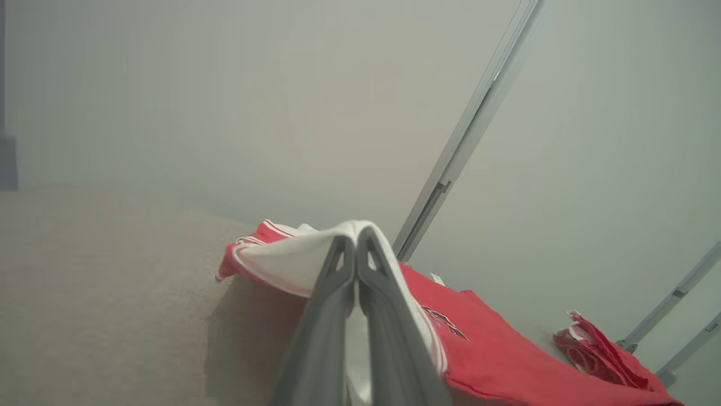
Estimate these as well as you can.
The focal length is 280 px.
Which is closer to the camera if you compare the spot at pixel 181,85 and the spot at pixel 530,290? -> the spot at pixel 181,85
how about the spot at pixel 561,109, is it farther than 40 in from the camera
(Y/N) -> N
I need to know: is the spot at pixel 663,340 over 20 in from the camera? (Y/N) -> Y
Distance from the spot at pixel 181,85 to the spot at pixel 561,109? A rough figure will do. -> 35 in
Can you tell how far the spot at pixel 234,30 is from the camera? A rough figure will do. -> 22 in
From where this photo was taken, how far away is the spot at pixel 421,58? A rough figure will do. -> 24 in
